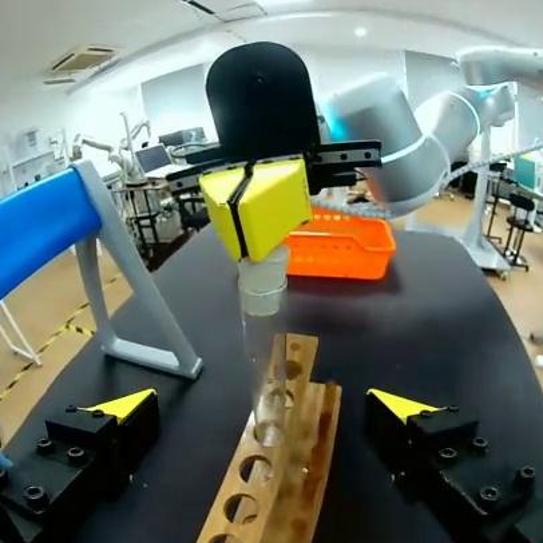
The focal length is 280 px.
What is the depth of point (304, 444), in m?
0.237
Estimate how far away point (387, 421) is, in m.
0.085
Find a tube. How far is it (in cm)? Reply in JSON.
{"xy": [262, 282], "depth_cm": 10.9}
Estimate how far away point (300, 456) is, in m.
0.227
